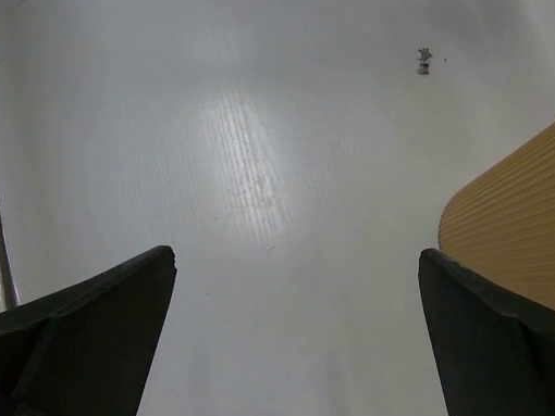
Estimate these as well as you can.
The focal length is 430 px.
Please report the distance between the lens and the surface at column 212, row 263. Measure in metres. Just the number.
0.348
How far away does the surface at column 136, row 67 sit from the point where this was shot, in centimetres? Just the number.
37.9
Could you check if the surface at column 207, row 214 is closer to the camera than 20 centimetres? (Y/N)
N
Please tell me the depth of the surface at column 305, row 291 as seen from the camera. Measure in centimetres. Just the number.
34.7
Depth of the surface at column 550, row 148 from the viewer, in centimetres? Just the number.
21.5
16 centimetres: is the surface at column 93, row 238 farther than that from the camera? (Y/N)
Y
